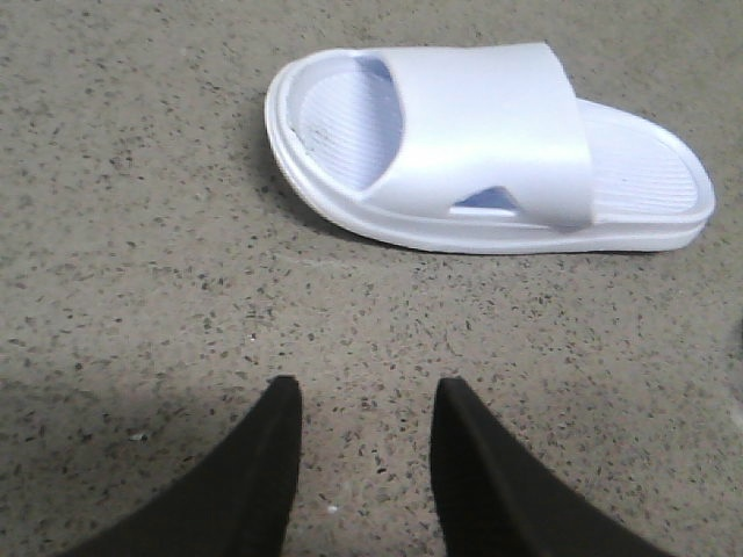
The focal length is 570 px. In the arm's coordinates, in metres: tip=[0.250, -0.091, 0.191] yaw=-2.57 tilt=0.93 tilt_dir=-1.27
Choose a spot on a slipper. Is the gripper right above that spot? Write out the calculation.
Slipper: at (434, 150)
Going straight down, the gripper lands at: (274, 478)
Error right in the image ≈ 0.040 m
Error up in the image ≈ 0.114 m
Image right, in the arm's axes = (cos(yaw), sin(yaw)) = (cos(-2.57), sin(-2.57)) = (-0.841, -0.541)
Image up, in the arm's axes = (-sin(yaw), cos(yaw)) = (0.541, -0.841)
Move = error right × image right + error up × image up = 0.040 × (-0.841, -0.541) + 0.114 × (0.541, -0.841) = (0.028, -0.118) m
New position = tip + move = (0.250, -0.091) + (0.028, -0.118) = (0.278, -0.209) m
Distance to move = √(0.028² + (-0.118)²) = 0.121 m
Lined up (within 0.02 m)? 0.121 ≥ 0.02, so no
